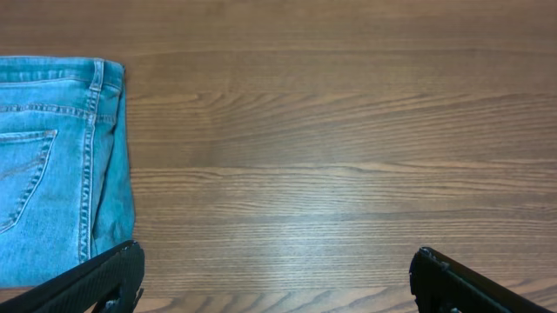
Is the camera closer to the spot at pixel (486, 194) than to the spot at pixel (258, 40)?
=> yes
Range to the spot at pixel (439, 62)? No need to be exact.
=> Around 49 cm.
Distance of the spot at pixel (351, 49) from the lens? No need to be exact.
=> It's roughly 49 cm from the lens.
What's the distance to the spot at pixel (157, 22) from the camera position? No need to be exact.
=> Its depth is about 49 cm.
